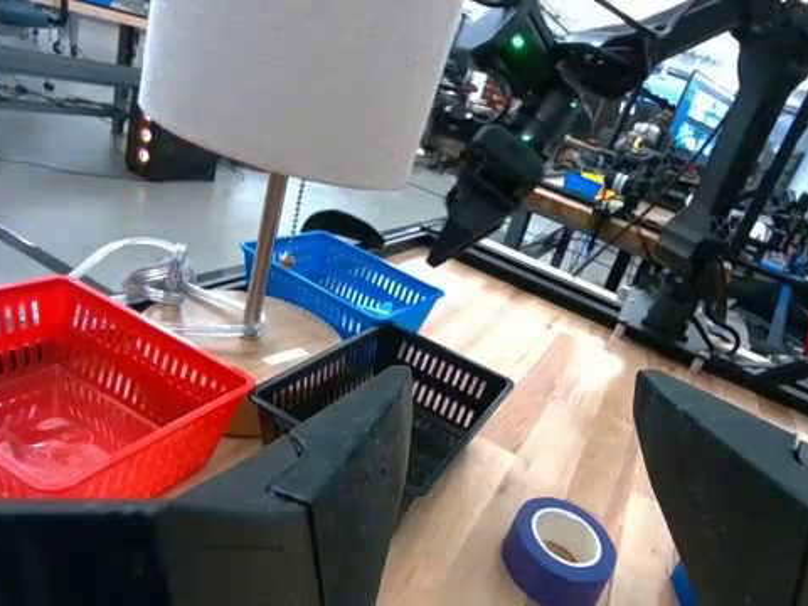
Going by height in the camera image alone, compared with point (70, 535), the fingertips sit higher.
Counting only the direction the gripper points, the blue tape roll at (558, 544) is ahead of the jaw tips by 16 centimetres.
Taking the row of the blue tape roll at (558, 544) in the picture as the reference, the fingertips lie above it.
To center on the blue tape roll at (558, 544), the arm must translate right.
